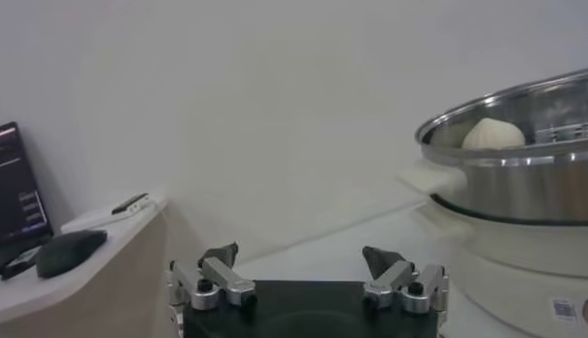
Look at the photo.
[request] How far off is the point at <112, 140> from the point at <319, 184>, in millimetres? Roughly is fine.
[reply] ~448 millimeters
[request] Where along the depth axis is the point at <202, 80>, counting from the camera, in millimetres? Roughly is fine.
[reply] ~642 millimeters
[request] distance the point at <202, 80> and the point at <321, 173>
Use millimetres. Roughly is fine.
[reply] ~311 millimeters
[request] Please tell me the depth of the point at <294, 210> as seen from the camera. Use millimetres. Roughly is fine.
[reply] ~705 millimeters
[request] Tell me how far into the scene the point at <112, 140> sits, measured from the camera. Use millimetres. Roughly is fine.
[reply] ~664 millimeters
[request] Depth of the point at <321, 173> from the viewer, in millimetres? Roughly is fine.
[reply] ~689 millimeters
